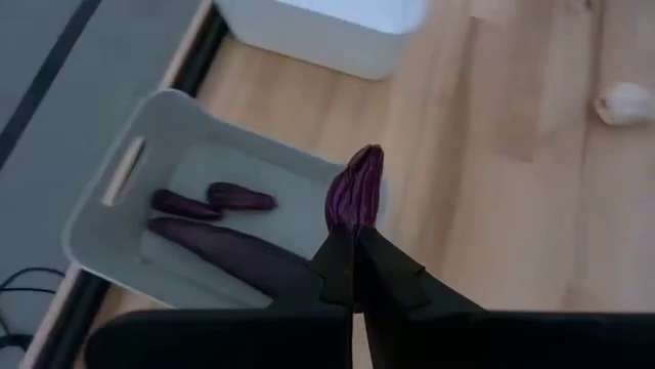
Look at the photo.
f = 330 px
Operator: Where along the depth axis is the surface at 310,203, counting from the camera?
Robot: approx. 305 mm
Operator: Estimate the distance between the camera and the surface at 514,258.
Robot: approx. 299 mm
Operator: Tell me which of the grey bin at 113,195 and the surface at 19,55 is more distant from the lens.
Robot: the surface at 19,55
